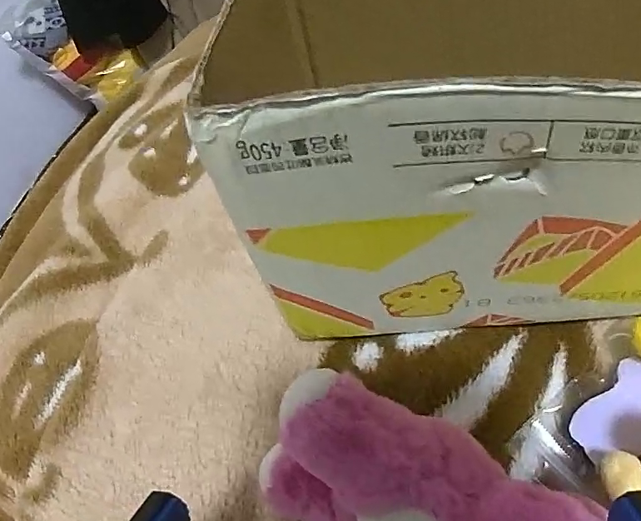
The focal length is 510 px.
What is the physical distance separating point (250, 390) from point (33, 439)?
12.4 centimetres

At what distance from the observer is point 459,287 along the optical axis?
162 millimetres

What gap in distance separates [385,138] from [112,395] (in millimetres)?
170

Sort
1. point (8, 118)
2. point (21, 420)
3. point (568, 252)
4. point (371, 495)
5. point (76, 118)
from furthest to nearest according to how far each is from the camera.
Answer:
point (76, 118)
point (8, 118)
point (21, 420)
point (568, 252)
point (371, 495)

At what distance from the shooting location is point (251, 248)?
0.493 ft

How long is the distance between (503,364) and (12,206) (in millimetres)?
1145

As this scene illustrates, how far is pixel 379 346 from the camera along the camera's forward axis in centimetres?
19.3

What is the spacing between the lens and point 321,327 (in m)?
0.188

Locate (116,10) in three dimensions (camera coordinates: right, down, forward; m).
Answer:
(-0.400, -0.488, 0.847)

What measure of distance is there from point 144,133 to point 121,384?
209mm

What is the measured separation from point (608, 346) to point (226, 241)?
7.01 inches

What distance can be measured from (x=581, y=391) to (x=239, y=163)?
142 millimetres

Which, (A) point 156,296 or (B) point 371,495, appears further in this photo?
(A) point 156,296

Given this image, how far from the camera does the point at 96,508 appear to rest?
0.592 ft

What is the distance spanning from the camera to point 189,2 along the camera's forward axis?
0.953 m

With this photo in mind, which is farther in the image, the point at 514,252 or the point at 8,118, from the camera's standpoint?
the point at 8,118

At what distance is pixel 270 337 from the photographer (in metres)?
0.207

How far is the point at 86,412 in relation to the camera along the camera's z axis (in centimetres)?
21.1

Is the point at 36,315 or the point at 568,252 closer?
the point at 568,252

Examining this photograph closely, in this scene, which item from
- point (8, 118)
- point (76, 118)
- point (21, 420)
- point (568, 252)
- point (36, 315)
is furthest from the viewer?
point (76, 118)

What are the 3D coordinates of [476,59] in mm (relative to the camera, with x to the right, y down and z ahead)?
(75, -106, 241)

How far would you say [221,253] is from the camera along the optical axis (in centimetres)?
24.6

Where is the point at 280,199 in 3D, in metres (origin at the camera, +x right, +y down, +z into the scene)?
(-0.010, -0.016, 0.131)
